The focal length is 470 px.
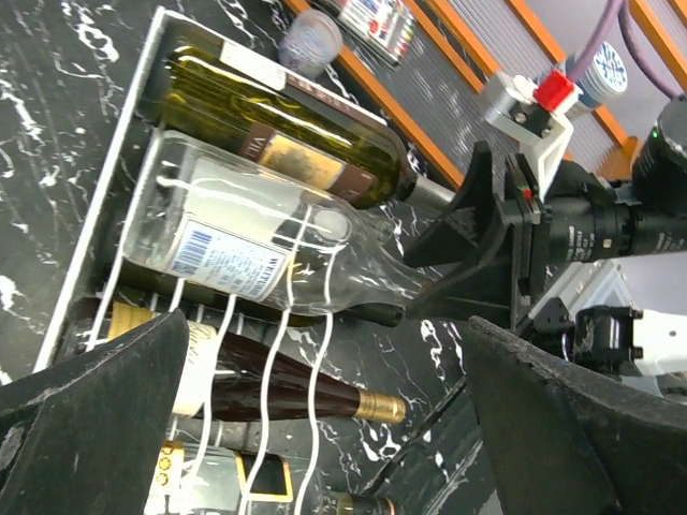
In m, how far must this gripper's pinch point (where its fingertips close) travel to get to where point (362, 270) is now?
0.191

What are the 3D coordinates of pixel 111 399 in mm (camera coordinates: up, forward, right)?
(-30, 96, -49)

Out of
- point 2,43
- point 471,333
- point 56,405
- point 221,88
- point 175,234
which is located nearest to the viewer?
point 56,405

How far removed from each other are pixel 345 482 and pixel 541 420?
426mm

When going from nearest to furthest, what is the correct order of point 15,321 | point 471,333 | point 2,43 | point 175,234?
point 471,333 < point 175,234 < point 15,321 < point 2,43

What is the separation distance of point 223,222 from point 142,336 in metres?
0.161

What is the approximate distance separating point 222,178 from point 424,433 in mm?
400

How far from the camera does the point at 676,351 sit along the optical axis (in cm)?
50.2

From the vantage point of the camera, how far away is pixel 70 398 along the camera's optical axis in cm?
8.1

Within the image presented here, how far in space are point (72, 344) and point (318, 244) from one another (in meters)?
0.177

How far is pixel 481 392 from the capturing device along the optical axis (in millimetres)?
127

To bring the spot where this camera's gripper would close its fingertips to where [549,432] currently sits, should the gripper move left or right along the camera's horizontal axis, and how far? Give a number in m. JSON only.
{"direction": "right", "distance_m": 0.047}

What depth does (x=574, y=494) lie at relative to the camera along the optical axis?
0.080m

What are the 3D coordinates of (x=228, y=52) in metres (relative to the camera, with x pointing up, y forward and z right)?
(0.135, 0.302, -0.076)

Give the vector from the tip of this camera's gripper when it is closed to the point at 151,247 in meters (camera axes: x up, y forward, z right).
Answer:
(0.025, 0.116, -0.104)

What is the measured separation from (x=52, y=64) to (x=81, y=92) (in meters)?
0.034

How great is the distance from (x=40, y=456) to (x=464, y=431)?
56.2 cm

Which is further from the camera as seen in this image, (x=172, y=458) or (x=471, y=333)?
(x=172, y=458)

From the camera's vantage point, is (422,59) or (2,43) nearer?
(2,43)

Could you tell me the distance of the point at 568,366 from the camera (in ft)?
0.318

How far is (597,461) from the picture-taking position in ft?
0.242

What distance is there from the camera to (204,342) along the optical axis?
35.2 cm

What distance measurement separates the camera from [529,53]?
1.768 ft

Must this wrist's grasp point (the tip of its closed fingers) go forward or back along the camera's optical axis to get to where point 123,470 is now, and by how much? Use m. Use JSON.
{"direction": "back", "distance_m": 0.047}

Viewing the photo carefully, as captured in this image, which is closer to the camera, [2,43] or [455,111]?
[2,43]

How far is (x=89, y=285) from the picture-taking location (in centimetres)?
33.3

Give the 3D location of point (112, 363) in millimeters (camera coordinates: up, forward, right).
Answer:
(-23, 97, -49)
